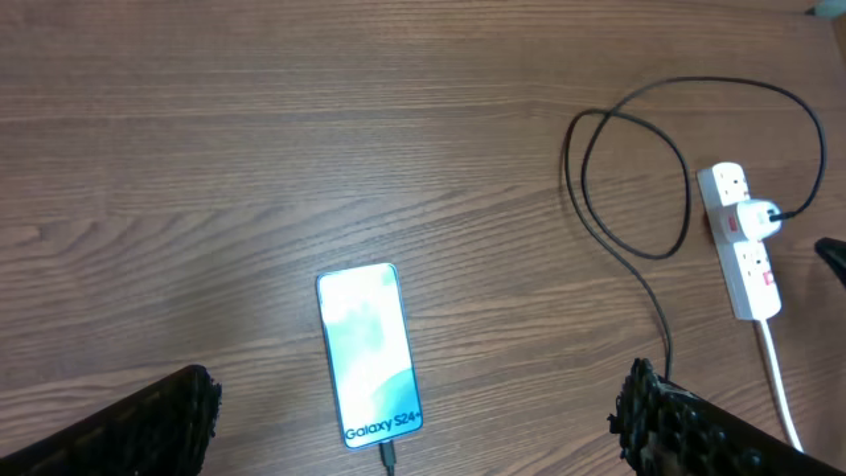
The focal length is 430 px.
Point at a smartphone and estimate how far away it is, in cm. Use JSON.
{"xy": [362, 316], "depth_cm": 40.3}
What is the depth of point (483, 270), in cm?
45.9
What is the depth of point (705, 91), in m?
0.622
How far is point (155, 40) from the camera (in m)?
0.392
